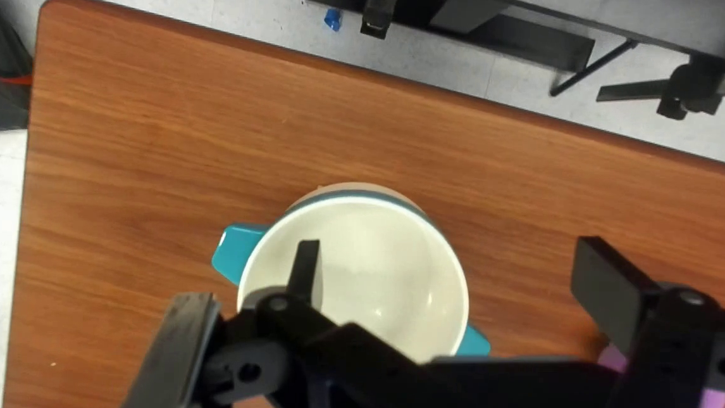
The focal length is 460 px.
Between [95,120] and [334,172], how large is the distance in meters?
0.154

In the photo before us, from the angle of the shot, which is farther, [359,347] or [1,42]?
[1,42]

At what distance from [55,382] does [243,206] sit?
0.643 feet

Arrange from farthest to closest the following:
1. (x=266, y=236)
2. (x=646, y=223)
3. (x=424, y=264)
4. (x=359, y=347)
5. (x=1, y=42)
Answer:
(x=1, y=42)
(x=646, y=223)
(x=424, y=264)
(x=266, y=236)
(x=359, y=347)

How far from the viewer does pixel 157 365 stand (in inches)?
3.41

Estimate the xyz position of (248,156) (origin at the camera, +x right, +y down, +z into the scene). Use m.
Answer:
(-0.073, -0.030, 0.299)

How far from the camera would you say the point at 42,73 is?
0.290 metres

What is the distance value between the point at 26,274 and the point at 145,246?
0.283 feet

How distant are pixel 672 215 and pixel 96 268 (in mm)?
385

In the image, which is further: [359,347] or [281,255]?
[281,255]

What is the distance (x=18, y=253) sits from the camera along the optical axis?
1.039ft

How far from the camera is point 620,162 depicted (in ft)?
0.961

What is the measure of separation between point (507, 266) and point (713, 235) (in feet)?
0.443

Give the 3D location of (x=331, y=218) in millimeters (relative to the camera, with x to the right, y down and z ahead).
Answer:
(-19, 9, 276)

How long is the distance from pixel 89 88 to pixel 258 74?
4.17 inches

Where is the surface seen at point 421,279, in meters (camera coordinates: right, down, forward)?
(0.035, 0.045, 0.273)

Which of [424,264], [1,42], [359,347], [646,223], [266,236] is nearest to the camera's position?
[359,347]

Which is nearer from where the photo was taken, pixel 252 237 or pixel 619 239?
pixel 252 237

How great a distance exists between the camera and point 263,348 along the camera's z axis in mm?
100

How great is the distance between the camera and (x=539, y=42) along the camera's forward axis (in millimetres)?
917

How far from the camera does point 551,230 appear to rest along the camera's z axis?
1.002 feet

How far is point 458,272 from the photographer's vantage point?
23.8 centimetres

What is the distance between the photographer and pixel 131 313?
325mm
